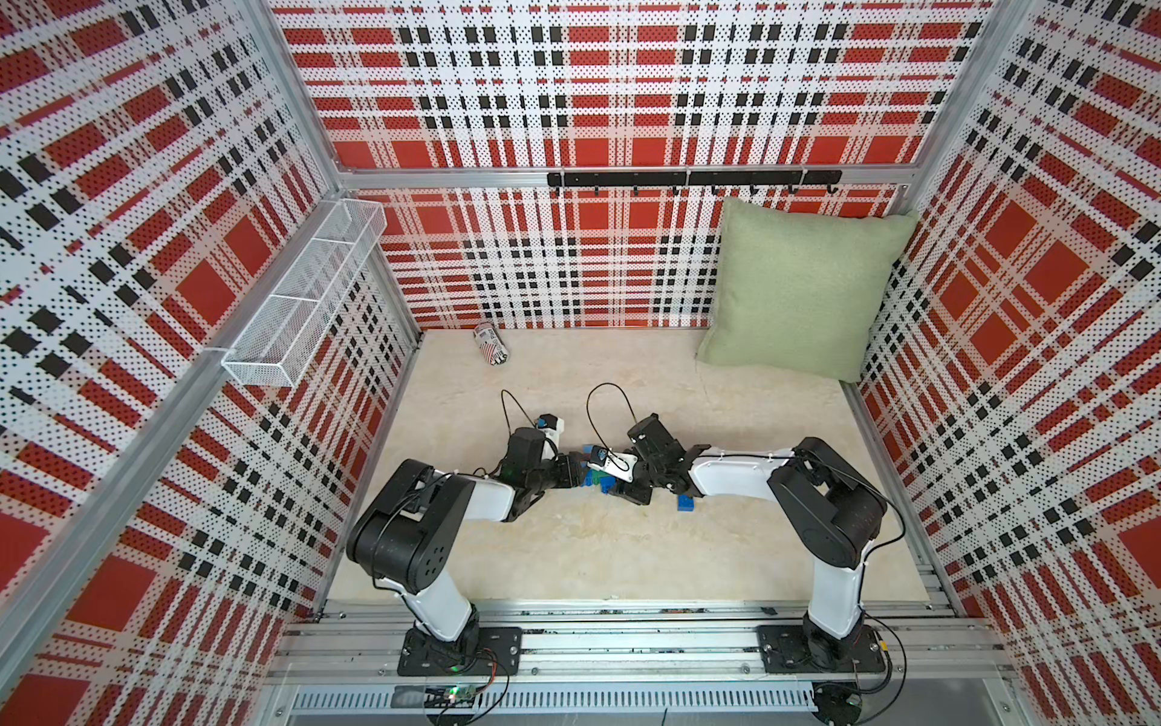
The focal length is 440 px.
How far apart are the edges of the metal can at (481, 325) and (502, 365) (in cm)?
14.5
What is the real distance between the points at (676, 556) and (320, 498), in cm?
71.0
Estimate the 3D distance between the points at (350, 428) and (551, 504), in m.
0.48
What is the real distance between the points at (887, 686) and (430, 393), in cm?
108.0
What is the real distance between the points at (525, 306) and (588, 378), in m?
0.29
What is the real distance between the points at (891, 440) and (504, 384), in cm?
94.2
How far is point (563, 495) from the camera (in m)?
0.93
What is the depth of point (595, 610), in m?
0.82
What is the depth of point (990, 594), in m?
0.78
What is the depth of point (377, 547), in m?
0.47
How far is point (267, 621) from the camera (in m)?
0.73
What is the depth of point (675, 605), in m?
0.82
